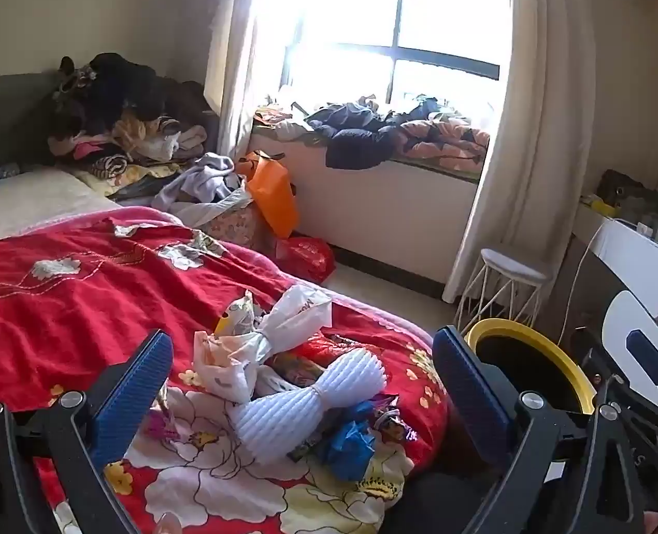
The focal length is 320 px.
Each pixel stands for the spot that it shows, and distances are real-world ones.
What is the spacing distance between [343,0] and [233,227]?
2.10 m

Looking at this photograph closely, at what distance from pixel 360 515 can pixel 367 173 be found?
63.68 inches

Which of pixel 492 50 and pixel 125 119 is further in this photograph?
pixel 492 50

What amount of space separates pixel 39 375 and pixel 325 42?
2.74 metres

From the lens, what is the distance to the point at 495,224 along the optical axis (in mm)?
1305

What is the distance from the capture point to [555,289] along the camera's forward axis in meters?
1.29

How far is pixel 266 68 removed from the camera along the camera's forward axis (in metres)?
1.83

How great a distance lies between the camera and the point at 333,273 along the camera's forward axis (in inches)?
70.42

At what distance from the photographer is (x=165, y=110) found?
58.71 inches

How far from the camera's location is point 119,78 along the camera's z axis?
4.043ft

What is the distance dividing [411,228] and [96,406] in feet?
5.51

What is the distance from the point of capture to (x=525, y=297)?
1.22 meters

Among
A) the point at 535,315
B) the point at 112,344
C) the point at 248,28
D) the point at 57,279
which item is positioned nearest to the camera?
the point at 112,344

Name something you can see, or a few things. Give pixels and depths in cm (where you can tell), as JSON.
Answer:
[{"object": "tied white plastic bag", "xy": [268, 337], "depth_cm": 33.2}, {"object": "red floral quilt", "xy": [14, 291]}, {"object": "crumpled blue wrapper", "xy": [351, 446], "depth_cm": 23.3}, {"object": "white ribbed foam sleeve", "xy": [304, 404], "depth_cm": 25.3}]

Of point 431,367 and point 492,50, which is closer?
point 431,367

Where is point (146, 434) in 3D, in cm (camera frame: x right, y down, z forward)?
(-16.1, 15.7, 22.7)

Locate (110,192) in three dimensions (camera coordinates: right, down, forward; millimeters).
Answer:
(-1124, -374, 1334)

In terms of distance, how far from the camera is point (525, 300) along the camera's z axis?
1234 mm
